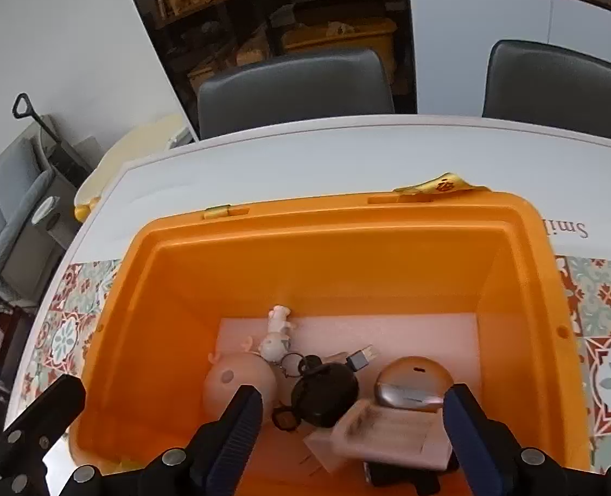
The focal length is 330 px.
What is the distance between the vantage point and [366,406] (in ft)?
0.693

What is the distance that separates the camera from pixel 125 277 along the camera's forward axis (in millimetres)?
227

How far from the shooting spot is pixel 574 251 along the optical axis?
29.2cm

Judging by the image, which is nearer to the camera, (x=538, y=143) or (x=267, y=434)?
(x=267, y=434)

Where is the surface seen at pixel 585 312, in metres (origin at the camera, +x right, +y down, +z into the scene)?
(0.280, 0.053, 0.246)

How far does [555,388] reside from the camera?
0.109 m

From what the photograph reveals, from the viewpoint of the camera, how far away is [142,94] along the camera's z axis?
144.8cm

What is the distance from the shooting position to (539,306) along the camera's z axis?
0.139m

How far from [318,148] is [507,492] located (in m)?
0.513

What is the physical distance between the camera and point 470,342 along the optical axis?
0.254m

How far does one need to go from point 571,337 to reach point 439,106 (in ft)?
3.128

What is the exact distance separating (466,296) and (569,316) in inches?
4.85

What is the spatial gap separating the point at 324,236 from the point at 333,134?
0.365 metres

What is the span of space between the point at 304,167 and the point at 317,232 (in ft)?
0.964

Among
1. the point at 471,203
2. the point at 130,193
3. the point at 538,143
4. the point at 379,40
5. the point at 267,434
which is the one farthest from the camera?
the point at 379,40

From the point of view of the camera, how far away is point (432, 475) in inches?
6.53

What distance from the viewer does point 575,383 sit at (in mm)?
104

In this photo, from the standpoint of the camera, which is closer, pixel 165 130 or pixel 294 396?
pixel 294 396

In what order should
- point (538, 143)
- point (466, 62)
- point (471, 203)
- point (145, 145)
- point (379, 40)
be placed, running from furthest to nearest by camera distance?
1. point (145, 145)
2. point (379, 40)
3. point (466, 62)
4. point (538, 143)
5. point (471, 203)

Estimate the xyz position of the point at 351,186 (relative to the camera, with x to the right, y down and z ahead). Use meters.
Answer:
(0.060, -0.082, 0.437)

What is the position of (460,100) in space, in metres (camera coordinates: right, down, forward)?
(0.439, -0.466, 0.862)

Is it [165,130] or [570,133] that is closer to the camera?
[570,133]

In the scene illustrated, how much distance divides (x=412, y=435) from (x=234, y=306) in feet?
0.664
